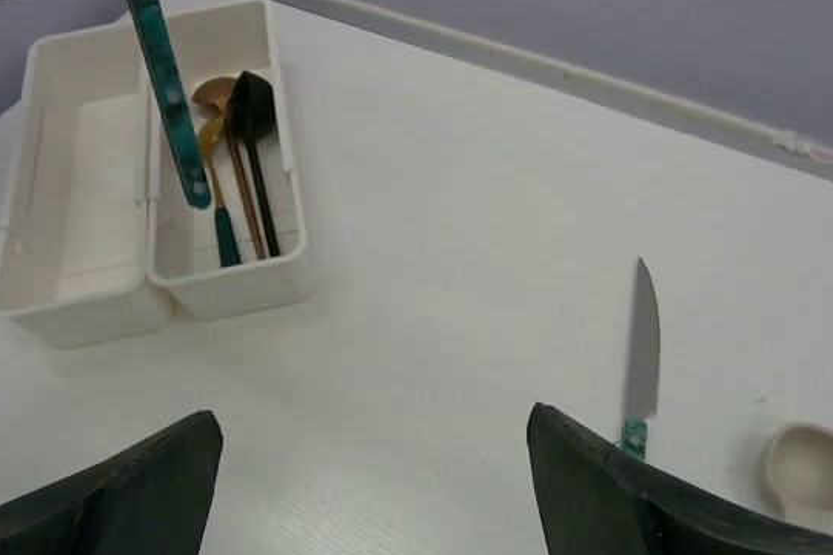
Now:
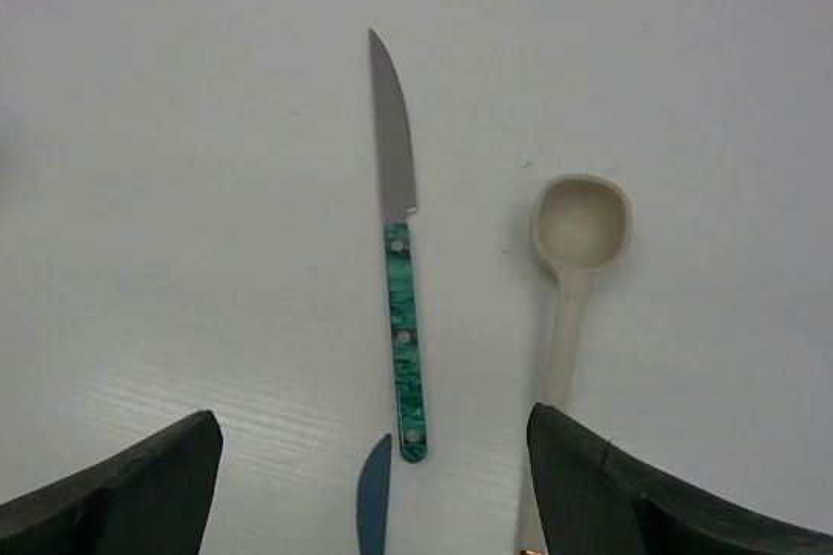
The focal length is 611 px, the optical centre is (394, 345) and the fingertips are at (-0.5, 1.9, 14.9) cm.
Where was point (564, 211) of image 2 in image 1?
[795, 452]
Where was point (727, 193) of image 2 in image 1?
out of view
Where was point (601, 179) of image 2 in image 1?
out of view
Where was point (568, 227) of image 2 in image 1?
[797, 466]
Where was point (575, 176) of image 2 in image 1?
[813, 426]
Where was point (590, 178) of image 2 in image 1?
[828, 431]
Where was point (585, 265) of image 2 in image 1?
[812, 506]
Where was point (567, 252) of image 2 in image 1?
[794, 488]
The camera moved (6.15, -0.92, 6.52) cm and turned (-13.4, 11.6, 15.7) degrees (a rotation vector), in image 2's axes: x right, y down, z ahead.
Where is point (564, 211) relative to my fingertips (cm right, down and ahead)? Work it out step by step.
Same point in image 1: (795, 452)
Lens distortion: too large to triangulate
Estimated depth ≈ 28.7 cm
Right of the camera = (x − centre x) × depth / focal length = (564 − 394) × 28.7 / 611 = 8.0 cm
Down from the camera = (y − centre y) × depth / focal length = (211 − 345) × 28.7 / 611 = -6.3 cm
From the fingertips = (right, down, depth) − fingertips = (8.0, -6.3, 28.7) − (-0.5, 1.9, 14.9) = (8.5, -8.2, 13.8) cm
Would closing now pinch that exact spot? no
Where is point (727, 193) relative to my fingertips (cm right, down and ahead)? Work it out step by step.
Same point in image 1: out of view, so can't triangulate
Estimated depth ≈ 30.9 cm
Right of the camera ≈ 17.1 cm
Down from the camera ≈ -7.8 cm
From the fingertips = (right, down, depth) − fingertips = (17.1, -7.8, 30.9) − (-0.5, 1.9, 14.9) = (17.6, -9.7, 16.0) cm
Would closing now pinch that exact spot? no
